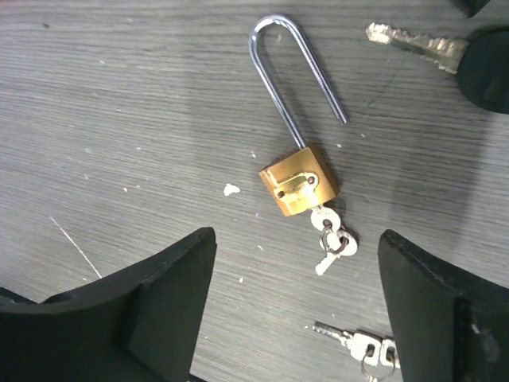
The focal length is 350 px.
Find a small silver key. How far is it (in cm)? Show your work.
Position in the image: (440, 49)
Edge pixels: (375, 23), (461, 58)
Size in the image = sqrt((461 - 375)^2 + (58 - 23)^2) = 93 px
Physical size: about 3.3 cm
Depth = focal length * physical size / size in the image = 350 * 3.3 / 93 = 12.4 cm
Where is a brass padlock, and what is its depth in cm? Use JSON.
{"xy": [299, 181], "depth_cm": 15.6}
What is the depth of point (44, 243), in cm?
29.5
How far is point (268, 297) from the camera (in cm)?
21.3
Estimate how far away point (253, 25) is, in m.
0.144
